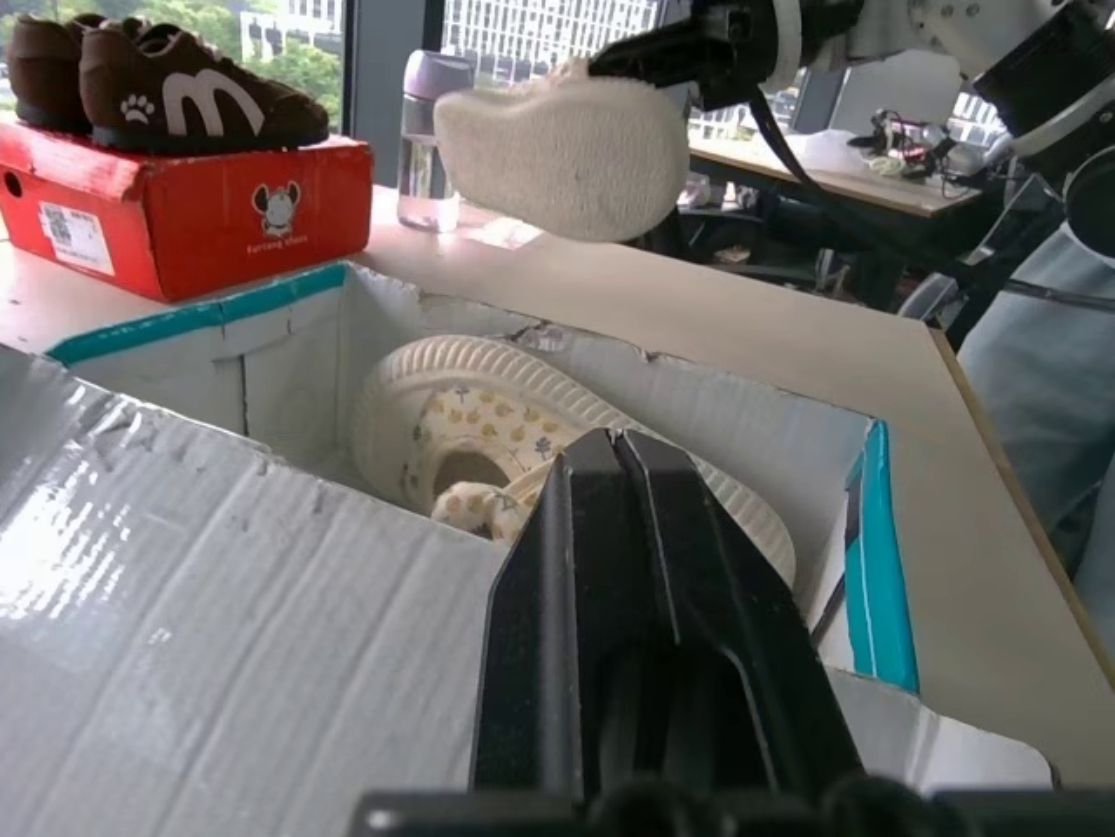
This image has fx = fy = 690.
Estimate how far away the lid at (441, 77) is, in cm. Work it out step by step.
Real size ≈ 6.2 cm
Edges: (407, 71), (472, 84)
Size in pixels = √((472 - 407)² + (84 - 71)²) = 66 px
Depth = focal length · real size / size in pixels = 690 · 6.2 / 66 = 64.8 cm
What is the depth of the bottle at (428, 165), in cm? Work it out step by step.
Real size ≈ 16.2 cm
Edges: (422, 230), (441, 55)
Size in pixels = √((441 - 422)² + (230 - 55)²) = 176 px
Depth = focal length · real size / size in pixels = 690 · 16.2 / 176 = 63.5 cm
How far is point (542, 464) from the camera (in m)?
0.229
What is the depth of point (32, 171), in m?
0.422
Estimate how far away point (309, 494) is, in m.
0.153
